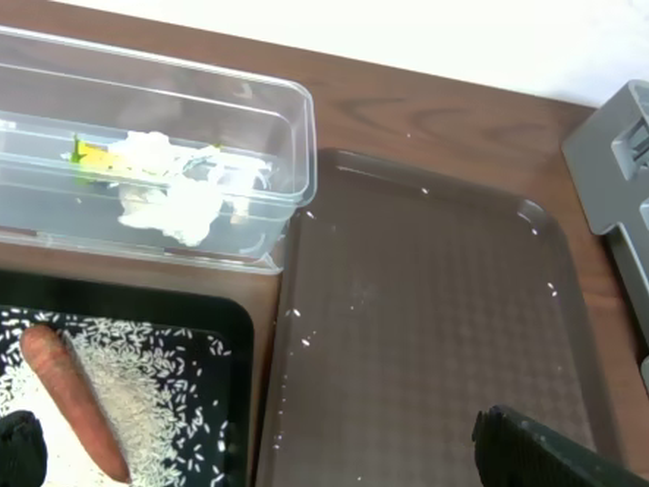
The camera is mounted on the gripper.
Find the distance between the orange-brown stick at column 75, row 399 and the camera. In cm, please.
31.0 centimeters

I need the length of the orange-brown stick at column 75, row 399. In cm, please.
12.1 centimeters

